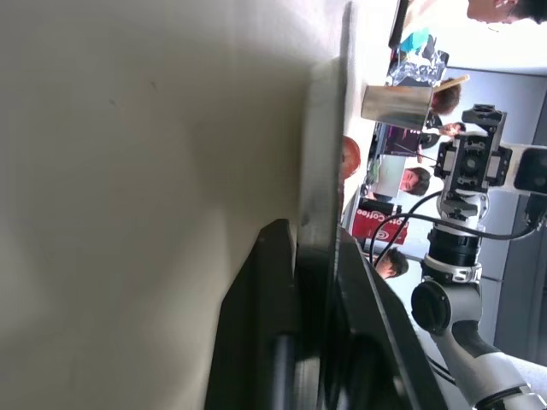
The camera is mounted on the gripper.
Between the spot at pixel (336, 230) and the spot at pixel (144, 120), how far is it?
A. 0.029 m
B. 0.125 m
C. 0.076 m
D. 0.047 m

D

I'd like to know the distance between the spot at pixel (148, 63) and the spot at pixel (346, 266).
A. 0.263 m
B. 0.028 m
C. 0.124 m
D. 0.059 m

D

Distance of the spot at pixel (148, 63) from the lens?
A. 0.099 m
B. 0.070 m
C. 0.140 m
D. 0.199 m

B

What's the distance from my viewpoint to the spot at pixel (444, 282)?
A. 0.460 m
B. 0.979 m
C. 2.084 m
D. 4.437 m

A

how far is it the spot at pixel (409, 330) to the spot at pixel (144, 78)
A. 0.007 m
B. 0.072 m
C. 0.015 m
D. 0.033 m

B

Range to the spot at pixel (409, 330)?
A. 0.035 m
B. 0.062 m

B

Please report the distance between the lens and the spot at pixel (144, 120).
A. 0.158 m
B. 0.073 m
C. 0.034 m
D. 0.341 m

B

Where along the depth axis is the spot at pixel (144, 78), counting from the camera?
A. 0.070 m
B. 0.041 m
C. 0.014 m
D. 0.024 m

A

